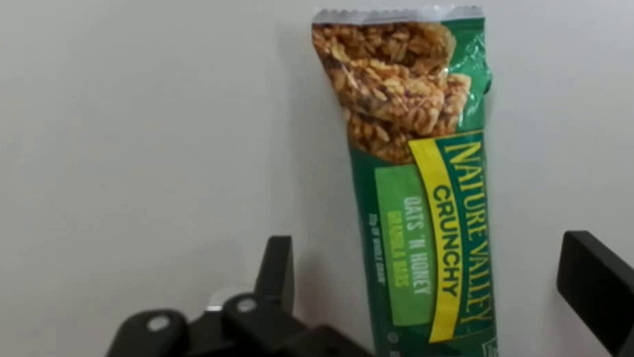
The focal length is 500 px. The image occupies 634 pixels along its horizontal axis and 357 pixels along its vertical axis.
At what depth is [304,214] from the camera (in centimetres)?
17.1

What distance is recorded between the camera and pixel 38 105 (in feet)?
0.53

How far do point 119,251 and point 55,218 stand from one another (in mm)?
23

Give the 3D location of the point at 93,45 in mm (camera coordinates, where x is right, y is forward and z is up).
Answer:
(-70, 160, 42)

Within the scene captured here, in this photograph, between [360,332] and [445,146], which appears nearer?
[445,146]

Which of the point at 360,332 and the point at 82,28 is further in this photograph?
the point at 360,332

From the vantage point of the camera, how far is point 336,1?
160 millimetres

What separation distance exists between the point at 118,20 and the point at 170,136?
39mm

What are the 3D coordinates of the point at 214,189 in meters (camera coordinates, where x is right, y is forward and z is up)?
(-0.035, 0.169, -0.004)

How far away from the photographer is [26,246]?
0.17 metres

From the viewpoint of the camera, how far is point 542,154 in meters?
0.17

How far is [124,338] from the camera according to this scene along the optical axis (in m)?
0.10

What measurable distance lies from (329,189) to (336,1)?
6.1cm

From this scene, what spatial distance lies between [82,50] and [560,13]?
0.506 ft

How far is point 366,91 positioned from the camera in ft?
0.48

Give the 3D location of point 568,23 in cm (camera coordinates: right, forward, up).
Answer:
(8.3, 16.4, 5.1)

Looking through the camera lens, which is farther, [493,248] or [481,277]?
[493,248]

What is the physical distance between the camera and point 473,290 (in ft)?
0.51

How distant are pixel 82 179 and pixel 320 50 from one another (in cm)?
8.9

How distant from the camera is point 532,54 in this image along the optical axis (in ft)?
0.54

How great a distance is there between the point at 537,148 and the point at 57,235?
0.546 feet
